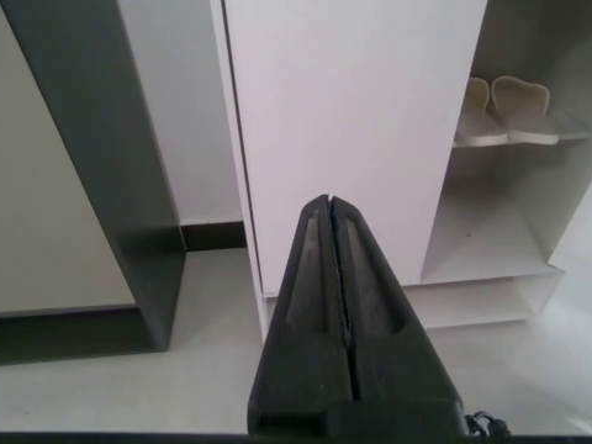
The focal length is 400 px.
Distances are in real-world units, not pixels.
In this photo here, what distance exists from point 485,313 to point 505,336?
2.18 inches

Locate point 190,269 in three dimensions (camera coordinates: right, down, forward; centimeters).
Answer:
(-21.5, 9.8, 82.1)

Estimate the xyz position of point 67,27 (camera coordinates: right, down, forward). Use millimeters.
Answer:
(-248, -211, 435)

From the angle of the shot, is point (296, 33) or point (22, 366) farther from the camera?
point (22, 366)

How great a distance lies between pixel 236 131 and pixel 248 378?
40.3 cm

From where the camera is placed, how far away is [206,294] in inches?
30.67

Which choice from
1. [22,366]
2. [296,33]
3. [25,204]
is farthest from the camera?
[22,366]

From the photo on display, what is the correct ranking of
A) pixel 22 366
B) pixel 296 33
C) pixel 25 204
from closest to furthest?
pixel 296 33
pixel 25 204
pixel 22 366

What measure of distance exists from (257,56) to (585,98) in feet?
1.513

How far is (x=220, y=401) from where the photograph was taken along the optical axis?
614 mm

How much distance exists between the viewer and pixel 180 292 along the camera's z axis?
2.563 feet

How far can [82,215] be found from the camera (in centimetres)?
48.8

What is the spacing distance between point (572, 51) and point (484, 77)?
133 millimetres

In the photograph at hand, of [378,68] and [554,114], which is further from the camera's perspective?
[554,114]

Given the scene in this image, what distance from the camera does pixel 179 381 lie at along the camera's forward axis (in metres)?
0.640

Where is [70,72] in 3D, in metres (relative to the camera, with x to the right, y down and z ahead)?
(-0.246, -0.164, 0.438)

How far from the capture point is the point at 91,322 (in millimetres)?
692

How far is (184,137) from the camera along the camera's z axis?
0.717 metres

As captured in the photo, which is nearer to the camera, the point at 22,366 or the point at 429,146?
the point at 429,146

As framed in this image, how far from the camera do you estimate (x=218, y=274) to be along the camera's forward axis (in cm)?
81.4

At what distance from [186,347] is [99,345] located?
5.71 inches

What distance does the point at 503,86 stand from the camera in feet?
1.894

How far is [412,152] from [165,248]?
1.570 feet
